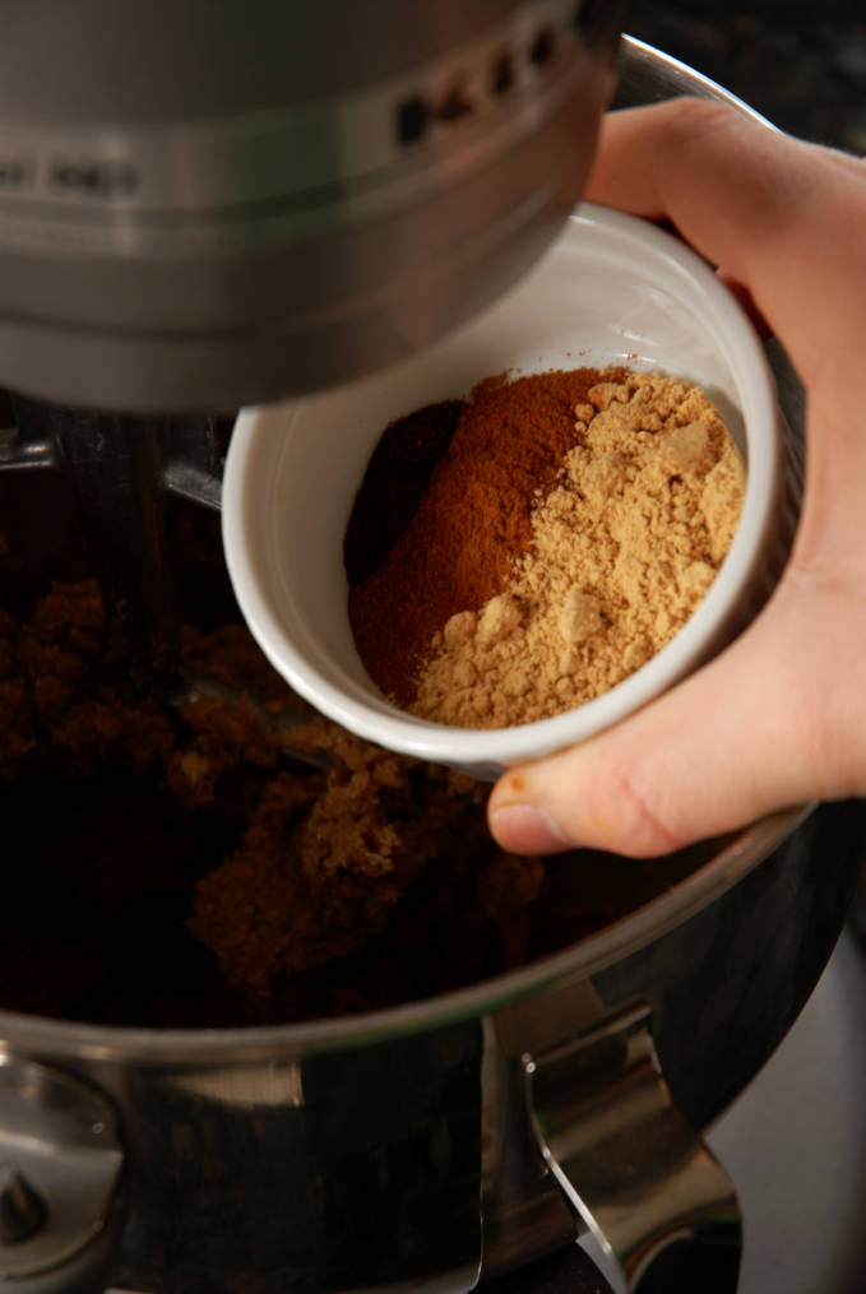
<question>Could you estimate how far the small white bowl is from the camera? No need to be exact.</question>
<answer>roughly 13 inches</answer>
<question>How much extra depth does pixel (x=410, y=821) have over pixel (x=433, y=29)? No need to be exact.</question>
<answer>roughly 7 inches</answer>
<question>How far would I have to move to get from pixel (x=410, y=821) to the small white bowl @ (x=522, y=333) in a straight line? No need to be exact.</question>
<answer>roughly 4 inches</answer>
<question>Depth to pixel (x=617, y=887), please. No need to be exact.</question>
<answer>roughly 15 inches</answer>
